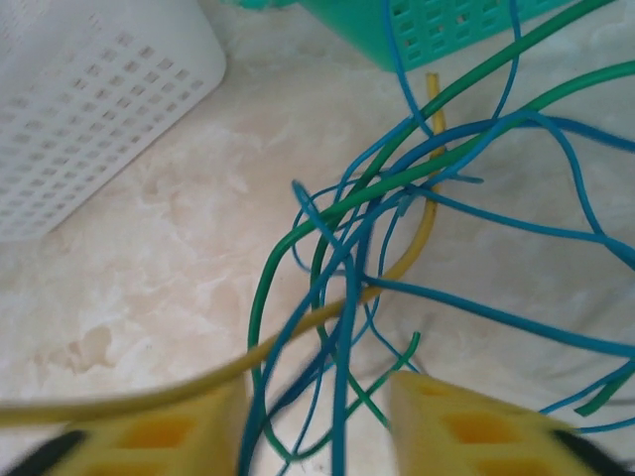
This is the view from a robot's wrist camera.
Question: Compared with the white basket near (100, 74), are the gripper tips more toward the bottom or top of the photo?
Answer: Bottom

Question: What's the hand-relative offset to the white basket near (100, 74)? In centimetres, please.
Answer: Left: 9.9 centimeters; up: 6.4 centimeters; forward: 12.4 centimeters

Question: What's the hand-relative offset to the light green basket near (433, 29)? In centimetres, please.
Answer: Right: 4.6 centimeters; up: 8.2 centimeters; forward: 10.8 centimeters

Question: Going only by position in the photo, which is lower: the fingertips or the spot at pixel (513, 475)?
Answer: The spot at pixel (513, 475)

